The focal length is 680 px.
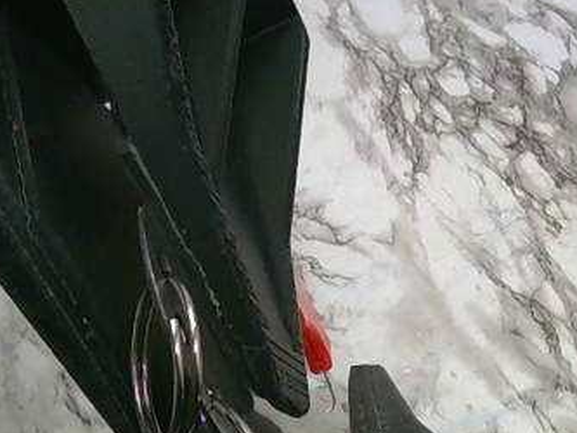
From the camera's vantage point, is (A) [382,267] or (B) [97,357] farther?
(A) [382,267]

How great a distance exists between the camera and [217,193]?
0.310 ft

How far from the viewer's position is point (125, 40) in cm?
8.8

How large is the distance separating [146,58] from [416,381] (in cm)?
27.2

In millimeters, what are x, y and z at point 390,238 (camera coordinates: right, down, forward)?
(58, 13, 385)

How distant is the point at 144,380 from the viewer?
0.324 feet

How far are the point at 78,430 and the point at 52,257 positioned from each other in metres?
0.230

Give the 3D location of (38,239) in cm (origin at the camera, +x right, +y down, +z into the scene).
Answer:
(-3.3, 0.3, 9.3)

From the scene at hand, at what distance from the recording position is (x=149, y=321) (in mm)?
104

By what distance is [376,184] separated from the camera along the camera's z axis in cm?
41.0

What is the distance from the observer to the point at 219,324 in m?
0.096

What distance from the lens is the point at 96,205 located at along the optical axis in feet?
0.365

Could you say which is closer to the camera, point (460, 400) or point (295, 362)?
point (295, 362)

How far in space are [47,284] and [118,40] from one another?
3.3 centimetres

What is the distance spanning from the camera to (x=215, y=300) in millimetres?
96

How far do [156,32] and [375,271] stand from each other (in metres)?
0.293

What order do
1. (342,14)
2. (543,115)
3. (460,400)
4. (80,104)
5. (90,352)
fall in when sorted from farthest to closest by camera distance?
(342,14), (543,115), (460,400), (80,104), (90,352)

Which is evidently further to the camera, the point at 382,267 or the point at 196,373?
the point at 382,267

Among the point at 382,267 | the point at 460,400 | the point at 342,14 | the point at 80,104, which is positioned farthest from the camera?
the point at 342,14

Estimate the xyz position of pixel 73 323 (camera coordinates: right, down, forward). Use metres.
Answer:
(-0.029, 0.015, 0.095)

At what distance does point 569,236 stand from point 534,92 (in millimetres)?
131

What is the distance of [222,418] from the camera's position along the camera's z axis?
10.0 centimetres
